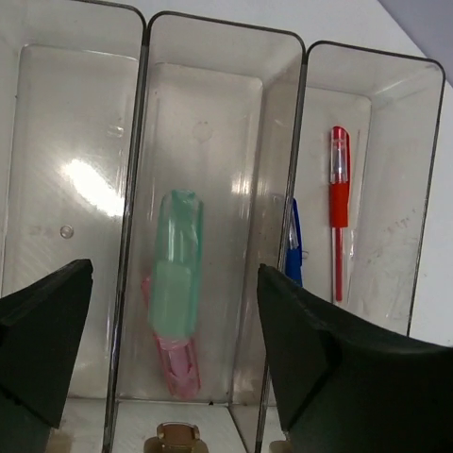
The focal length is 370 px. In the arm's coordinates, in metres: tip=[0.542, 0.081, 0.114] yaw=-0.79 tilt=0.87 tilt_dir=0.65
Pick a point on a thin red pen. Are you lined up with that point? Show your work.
Thin red pen: pixel (341, 139)
Where the gripper would land if it went straight down: (158, 253)
Offset right in the picture ≈ 0.119 m
Offset up in the picture ≈ 0.075 m
Picture right, in the arm's axes = (cos(yaw), sin(yaw)) = (cos(-0.79), sin(-0.79)) = (0.704, -0.710)
Picture up, in the arm's axes = (-sin(yaw), cos(yaw)) = (0.710, 0.704)
Move = offset right × picture right + offset up × picture up = 0.119 × (0.704, -0.710) + 0.075 × (0.710, 0.704) = (0.137, -0.032) m
Goal = tip + move = (0.542, 0.081) + (0.137, -0.032) = (0.679, 0.049) m
Length of the move = √(0.137² + (-0.032)²) = 0.141 m
Lined up (within 0.02 m)? 0.141 ≥ 0.02, so no
